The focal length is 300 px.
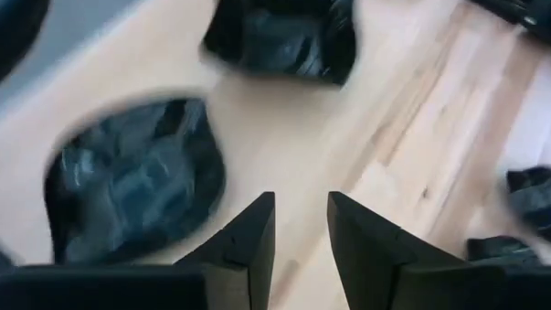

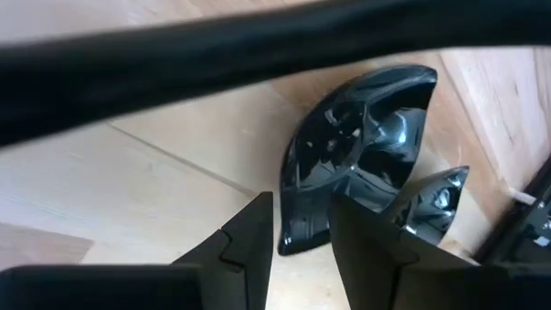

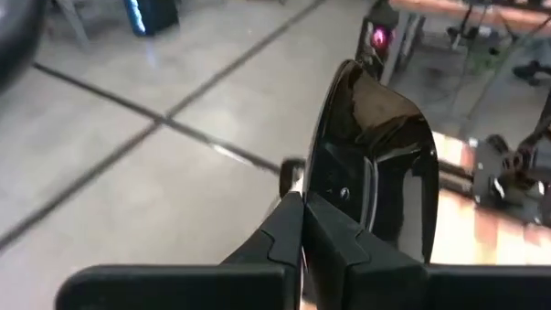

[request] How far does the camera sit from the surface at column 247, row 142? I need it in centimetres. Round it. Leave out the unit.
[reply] 207
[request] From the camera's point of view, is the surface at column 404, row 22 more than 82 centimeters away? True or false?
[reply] True.
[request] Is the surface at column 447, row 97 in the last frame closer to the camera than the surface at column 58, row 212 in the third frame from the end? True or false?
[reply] False.
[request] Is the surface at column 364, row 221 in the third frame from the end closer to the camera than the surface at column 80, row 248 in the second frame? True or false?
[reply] True.
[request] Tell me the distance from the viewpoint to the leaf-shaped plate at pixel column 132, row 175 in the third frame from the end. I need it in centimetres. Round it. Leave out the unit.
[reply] 15
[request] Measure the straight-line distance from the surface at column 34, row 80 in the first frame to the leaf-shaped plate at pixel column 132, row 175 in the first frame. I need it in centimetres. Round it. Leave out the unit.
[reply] 10
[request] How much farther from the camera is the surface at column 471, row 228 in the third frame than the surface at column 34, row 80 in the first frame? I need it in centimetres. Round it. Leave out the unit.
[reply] 40
